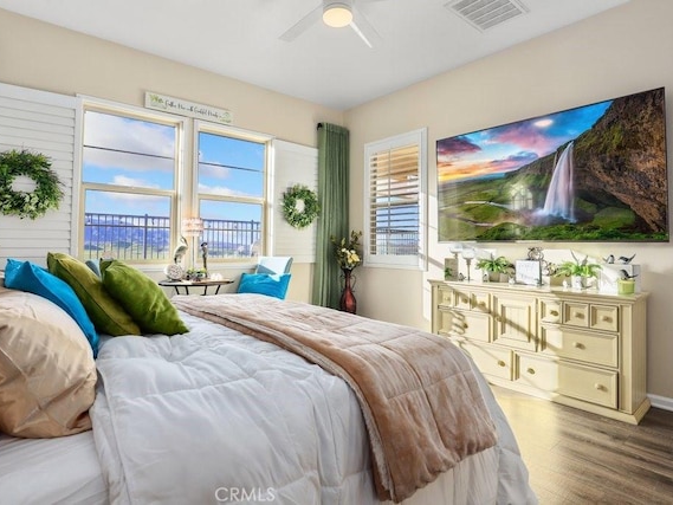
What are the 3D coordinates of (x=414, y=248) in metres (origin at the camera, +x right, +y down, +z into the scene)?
(0.90, -0.04, 4.44)

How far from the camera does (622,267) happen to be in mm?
2789

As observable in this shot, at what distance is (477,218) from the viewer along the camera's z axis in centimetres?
376

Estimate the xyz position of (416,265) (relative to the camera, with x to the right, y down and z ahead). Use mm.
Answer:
(913, 147, 4386)

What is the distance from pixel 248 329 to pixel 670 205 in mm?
2977

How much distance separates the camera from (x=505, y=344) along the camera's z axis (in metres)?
3.14

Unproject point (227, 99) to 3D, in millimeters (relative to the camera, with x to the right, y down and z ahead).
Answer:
(-1199, -1685, 4302)

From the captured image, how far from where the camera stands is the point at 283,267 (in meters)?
4.20

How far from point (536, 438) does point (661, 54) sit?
111 inches

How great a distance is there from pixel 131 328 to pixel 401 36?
3.18 metres

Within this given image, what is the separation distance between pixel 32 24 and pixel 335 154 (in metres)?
3.16

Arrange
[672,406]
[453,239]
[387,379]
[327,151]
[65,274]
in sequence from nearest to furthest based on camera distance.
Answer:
[387,379]
[65,274]
[672,406]
[453,239]
[327,151]

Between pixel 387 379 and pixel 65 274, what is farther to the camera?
pixel 65 274

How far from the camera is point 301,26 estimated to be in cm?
281

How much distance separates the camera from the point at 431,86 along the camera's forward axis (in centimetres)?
426

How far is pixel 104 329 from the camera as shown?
1.63m

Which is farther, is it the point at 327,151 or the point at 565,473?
the point at 327,151

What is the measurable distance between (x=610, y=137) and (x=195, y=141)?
12.3 feet

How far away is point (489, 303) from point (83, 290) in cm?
286

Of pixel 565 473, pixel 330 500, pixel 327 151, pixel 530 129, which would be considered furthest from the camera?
pixel 327 151

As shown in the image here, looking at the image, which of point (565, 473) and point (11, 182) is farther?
point (11, 182)

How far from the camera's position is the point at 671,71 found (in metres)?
2.72

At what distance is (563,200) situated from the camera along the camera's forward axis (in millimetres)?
3155
